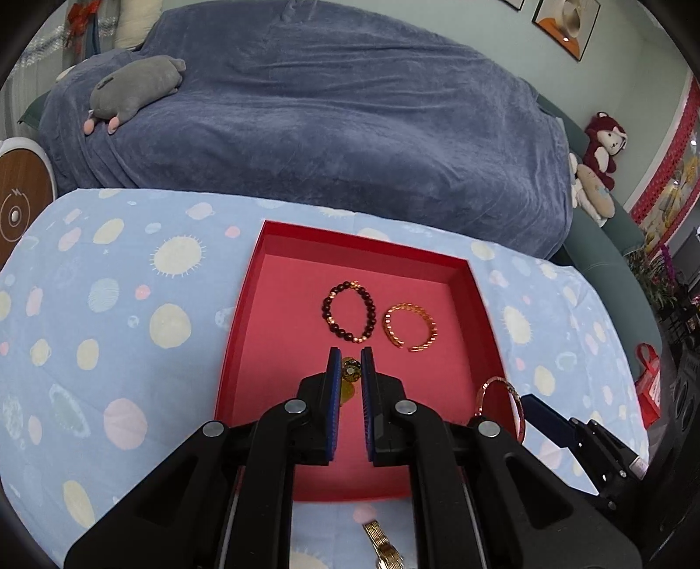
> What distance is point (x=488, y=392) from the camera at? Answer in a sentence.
Point (x=488, y=392) appears at a camera distance of 22.9 cm.
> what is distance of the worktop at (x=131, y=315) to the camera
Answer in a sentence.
The distance between the lens and the worktop at (x=131, y=315) is 20.3 cm.
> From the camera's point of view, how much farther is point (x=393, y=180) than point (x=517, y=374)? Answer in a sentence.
Point (x=393, y=180) is more remote from the camera than point (x=517, y=374) by 47.3 cm.
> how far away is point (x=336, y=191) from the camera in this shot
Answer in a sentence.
The distance between the lens and point (x=336, y=191) is 75.3 cm.
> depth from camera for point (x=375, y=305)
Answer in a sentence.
From where the picture was taken, point (x=375, y=305) is about 28.8 cm away.
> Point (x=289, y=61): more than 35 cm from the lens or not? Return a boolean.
true
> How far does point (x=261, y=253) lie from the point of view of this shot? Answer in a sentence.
The distance between the lens and point (x=261, y=253) is 26.2 cm.
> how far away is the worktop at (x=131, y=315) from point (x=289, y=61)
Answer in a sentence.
A straight line from point (x=289, y=61) to the worktop at (x=131, y=315) would be 107.3 cm long.
